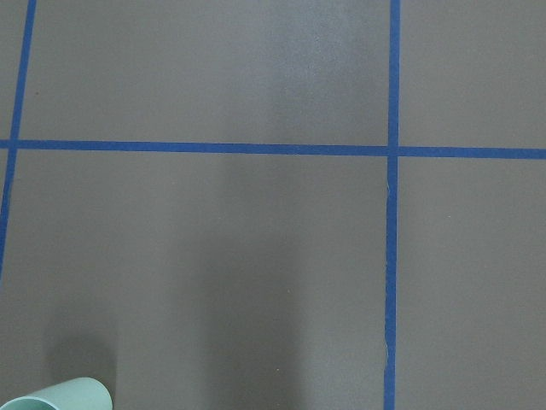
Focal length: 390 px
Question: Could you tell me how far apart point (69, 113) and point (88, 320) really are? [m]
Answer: Best guess: 0.221 m.

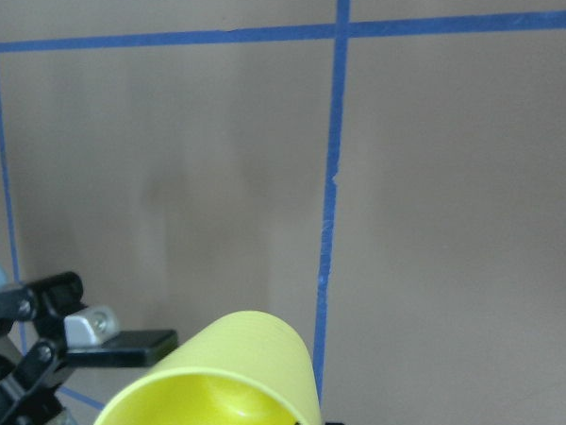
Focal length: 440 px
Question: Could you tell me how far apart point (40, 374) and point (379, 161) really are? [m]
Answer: Best guess: 0.238 m.

